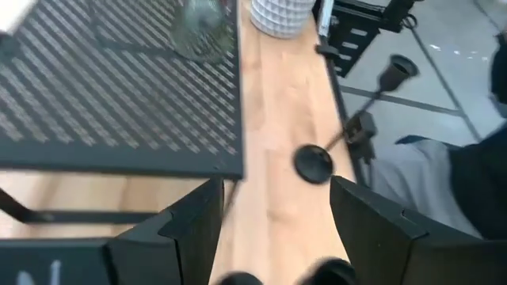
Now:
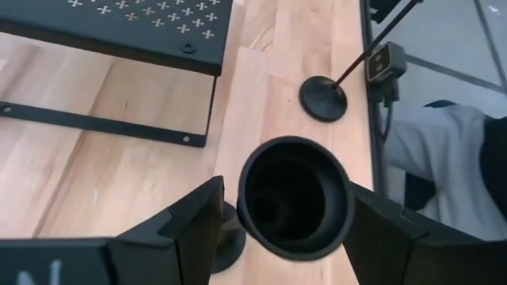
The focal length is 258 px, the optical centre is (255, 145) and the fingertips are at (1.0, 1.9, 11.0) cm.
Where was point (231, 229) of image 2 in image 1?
out of view
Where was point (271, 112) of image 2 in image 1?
[272, 183]
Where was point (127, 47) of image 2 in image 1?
[168, 171]
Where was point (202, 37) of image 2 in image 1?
[228, 154]
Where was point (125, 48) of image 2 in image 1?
[167, 173]
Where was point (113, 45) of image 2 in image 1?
[157, 171]
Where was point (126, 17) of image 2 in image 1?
[171, 149]
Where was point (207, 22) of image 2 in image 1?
[231, 141]
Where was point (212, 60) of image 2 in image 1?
[238, 172]
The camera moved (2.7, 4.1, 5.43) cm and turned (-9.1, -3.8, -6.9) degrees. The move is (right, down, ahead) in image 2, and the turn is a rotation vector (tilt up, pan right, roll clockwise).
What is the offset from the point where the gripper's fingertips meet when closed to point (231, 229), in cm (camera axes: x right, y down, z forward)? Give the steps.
In image 1: out of view, so can't triangulate
Estimated depth ≈ 24.8 cm
Right of the camera = (x - centre x) · depth / focal length = (231 - 255) · 24.8 / 258 = -2.3 cm
Down from the camera = (y - centre y) · depth / focal length = (229 - 145) · 24.8 / 258 = 8.1 cm
Offset = (right, down, depth) - fingertips = (-2.3, 8.1, 24.8) - (1.0, 1.9, 11.0) = (-3.3, 6.2, 13.8) cm
Would the fingertips close on that exact spot? no
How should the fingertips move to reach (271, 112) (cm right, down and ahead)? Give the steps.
In image 1: (272, 183)
Lens distortion: small
Without the rotation = (272, 183) rotated by (9.1, 3.8, 6.9) degrees = (287, 145)
Parallax in y = 145 - 112 = 33 px
Pixels from centre = 145 - 145 = 0 px
Depth = (focal length · move down - pixels from centre · move ahead) / parallax = (258 · 4.1 - 0 · 5.43) / 33 = (1057.8 - 0) / 33 = 1057.8 / 33 = 32.1 cm
Right of the camera = (x - centre x) · depth / focal length = (271 - 255) · 32.1 / 258 = 2.0 cm
Down from the camera = (y - centre y) · depth / focal length = (112 - 145) · 32.1 / 258 = -4.1 cm
Offset = (right, down, depth) - fingertips = (2.0, -4.1, 32.1) - (1.0, 1.9, 11.0) = (1.0, -6.0, 21.1) cm
Would the fingertips close on that exact spot? no
